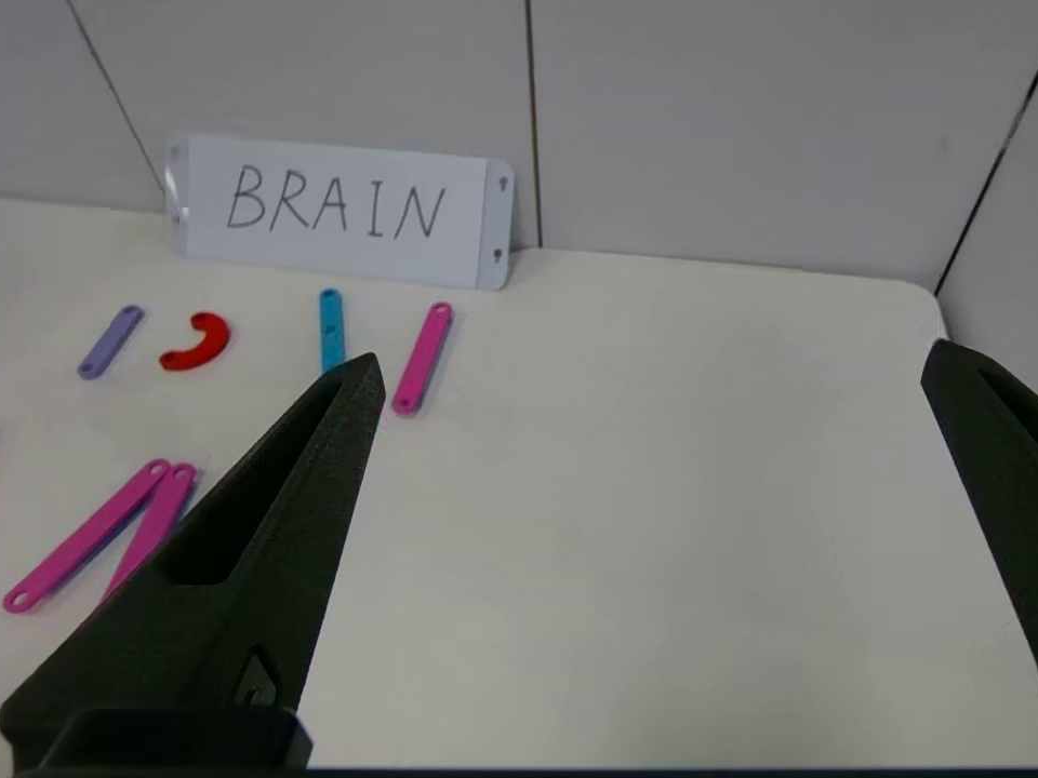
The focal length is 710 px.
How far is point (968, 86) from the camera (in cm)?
54.2
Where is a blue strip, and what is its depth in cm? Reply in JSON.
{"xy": [332, 314], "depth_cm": 63.2}
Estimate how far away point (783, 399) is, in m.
0.58
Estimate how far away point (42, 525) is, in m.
0.50
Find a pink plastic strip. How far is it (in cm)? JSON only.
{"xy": [414, 381], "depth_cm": 57.2}
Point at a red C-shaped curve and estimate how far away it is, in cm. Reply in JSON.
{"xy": [178, 360], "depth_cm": 60.1}
